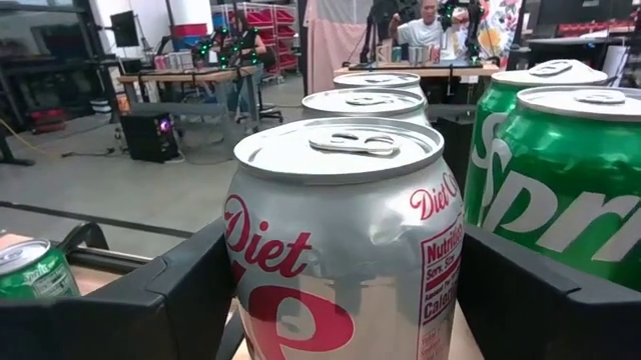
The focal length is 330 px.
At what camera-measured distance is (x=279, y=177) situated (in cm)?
7.1

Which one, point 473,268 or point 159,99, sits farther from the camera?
point 159,99

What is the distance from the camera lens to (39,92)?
13.471 feet

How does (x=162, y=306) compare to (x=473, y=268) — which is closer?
(x=162, y=306)

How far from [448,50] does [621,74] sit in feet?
4.120

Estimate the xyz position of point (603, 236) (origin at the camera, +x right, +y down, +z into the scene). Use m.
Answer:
(0.097, 0.020, 0.110)

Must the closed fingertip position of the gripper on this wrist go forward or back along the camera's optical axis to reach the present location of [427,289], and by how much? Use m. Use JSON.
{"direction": "back", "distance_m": 0.034}

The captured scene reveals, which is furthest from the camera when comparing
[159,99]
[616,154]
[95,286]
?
[159,99]

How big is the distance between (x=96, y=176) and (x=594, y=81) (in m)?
3.567

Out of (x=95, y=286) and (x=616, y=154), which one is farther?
(x=95, y=286)

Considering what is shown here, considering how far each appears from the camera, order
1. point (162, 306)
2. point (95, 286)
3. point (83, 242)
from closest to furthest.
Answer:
point (162, 306), point (95, 286), point (83, 242)

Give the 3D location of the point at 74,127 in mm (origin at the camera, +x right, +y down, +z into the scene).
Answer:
(-3380, -695, 4474)

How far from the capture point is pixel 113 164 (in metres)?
3.265

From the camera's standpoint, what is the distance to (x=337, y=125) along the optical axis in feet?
0.329

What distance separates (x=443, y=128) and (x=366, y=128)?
2228mm

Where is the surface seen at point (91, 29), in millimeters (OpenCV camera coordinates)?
(-2678, -1751, 3809)

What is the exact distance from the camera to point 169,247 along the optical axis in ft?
6.265

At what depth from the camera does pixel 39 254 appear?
0.304 m

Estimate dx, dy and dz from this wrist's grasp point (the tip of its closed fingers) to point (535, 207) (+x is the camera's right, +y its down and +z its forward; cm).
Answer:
(7.0, -0.7, 1.0)

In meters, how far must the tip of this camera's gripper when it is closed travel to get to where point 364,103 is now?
0.060

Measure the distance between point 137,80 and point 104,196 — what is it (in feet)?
4.122

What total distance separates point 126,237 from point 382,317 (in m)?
2.326

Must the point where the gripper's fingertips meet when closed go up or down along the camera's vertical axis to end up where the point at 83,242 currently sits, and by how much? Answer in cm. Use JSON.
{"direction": "down", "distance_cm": 8.3}

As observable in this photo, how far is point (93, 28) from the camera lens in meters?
3.771

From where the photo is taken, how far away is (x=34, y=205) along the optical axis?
98.73 inches

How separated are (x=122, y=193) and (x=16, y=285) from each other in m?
2.697

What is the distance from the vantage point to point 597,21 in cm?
233.1
